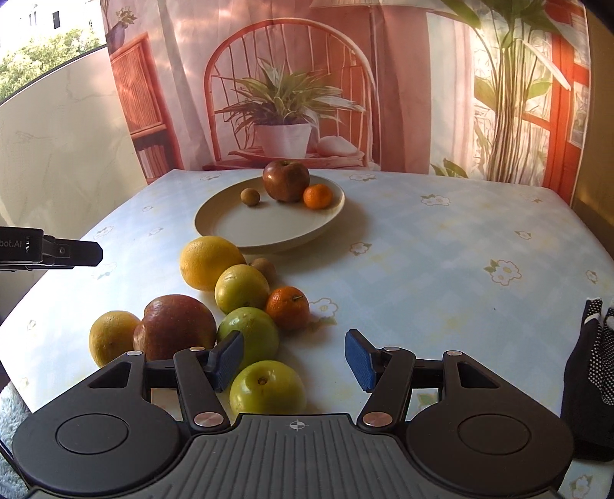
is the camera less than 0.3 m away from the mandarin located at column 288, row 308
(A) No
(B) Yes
B
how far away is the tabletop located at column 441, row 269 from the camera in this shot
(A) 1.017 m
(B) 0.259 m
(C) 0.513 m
B
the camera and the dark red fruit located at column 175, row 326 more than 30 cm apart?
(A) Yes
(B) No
B
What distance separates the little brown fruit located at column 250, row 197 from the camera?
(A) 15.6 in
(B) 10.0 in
A
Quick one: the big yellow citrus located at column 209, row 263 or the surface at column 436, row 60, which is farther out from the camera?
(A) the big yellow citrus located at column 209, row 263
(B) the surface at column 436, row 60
B
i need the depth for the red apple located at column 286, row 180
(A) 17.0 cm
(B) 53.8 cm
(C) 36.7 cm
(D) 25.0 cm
C
